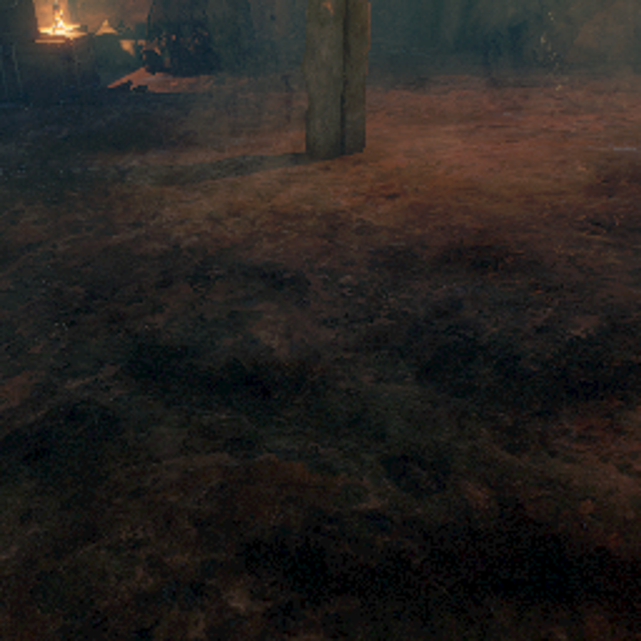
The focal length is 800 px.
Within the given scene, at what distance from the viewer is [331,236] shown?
626 centimetres

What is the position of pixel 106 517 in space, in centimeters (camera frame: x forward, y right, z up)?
(326, -91, -83)

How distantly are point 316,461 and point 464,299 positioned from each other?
1.93m

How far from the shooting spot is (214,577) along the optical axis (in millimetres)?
2982

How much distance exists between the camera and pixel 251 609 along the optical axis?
2.86 metres

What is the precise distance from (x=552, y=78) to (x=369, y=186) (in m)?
4.52

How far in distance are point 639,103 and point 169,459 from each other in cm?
743

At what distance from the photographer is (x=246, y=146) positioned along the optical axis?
8.82 metres

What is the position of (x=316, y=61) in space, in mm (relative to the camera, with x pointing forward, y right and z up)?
(7778, -106, 2445)

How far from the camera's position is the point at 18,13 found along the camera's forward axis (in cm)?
1143

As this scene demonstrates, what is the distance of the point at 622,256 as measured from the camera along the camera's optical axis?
221 inches

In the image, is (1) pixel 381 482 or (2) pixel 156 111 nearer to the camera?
(1) pixel 381 482

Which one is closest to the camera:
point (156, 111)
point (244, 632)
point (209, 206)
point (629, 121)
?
point (244, 632)

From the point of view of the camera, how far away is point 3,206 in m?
6.76

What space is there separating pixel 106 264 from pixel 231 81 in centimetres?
687

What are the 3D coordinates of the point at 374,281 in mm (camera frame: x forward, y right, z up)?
(5465, 296, 252)

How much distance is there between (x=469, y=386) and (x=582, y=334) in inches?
32.4

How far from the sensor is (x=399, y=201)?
6.97 m

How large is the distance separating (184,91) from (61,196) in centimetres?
508

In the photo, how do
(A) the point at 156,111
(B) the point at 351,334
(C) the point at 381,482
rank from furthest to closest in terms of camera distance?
(A) the point at 156,111
(B) the point at 351,334
(C) the point at 381,482

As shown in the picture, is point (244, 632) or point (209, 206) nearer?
point (244, 632)

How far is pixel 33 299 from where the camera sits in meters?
5.28

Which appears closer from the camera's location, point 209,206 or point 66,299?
point 66,299
